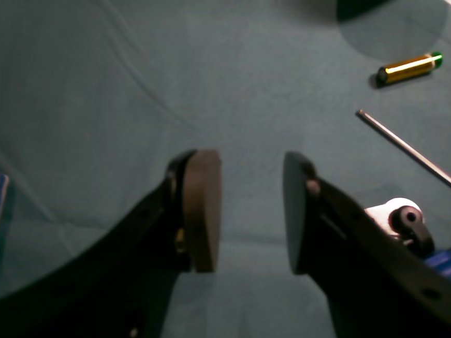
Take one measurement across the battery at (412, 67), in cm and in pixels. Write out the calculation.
Physical size ≈ 5.7 cm
Edge pixels: (376, 78), (442, 59)
Apparent size = √((442 - 376)² + (78 - 59)²) = 69 px
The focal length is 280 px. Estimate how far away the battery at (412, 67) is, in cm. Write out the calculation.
Distance from the camera = focal length · physical size / apparent size = 280 · 5.7 / 69 = 23.1 cm
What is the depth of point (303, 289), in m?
0.212
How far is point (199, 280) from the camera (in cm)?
21.1
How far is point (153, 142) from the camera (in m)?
0.226
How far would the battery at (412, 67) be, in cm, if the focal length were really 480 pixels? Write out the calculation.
Distance from the camera = focal length · physical size / apparent size = 480 · 5.7 / 69 = 39.7 cm
